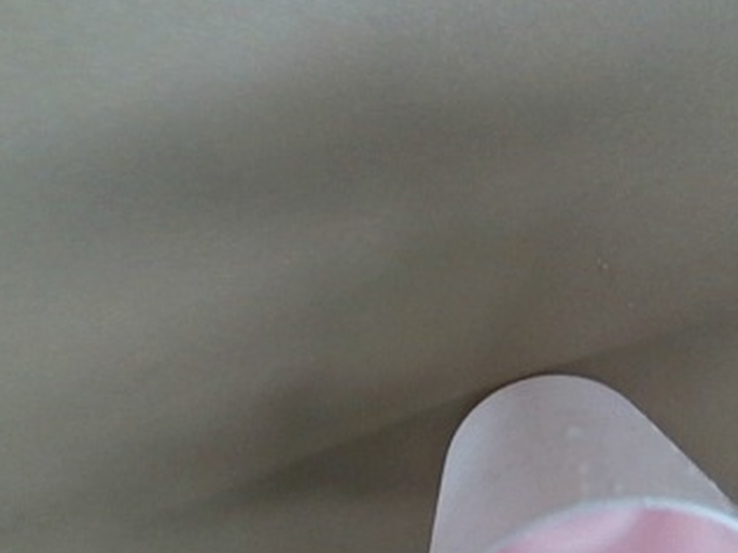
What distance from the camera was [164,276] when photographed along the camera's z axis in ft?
0.74

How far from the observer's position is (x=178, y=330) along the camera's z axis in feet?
0.76

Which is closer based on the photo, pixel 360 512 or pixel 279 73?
pixel 279 73

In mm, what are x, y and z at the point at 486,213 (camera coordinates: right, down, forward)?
(29, -15, 222)

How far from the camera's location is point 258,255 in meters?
0.23

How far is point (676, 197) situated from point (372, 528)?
12.0cm

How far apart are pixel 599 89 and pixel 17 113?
0.445 feet

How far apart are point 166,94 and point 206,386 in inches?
2.89

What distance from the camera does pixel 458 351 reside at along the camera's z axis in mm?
232

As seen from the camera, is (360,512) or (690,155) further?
(360,512)

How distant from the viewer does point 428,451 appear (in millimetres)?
241

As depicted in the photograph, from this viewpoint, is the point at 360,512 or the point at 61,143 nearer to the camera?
the point at 61,143

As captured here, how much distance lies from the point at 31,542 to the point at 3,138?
4.31 inches

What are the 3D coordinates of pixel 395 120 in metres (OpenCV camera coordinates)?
(0.007, -0.037, 0.215)

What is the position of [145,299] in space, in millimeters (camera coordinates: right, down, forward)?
(-55, 6, 229)

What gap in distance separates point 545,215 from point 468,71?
0.04 m

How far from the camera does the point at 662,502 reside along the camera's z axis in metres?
0.16

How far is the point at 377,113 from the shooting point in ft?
0.71

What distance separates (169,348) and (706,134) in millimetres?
143

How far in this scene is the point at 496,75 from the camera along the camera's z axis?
0.697 feet

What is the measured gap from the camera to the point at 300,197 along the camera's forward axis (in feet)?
0.72
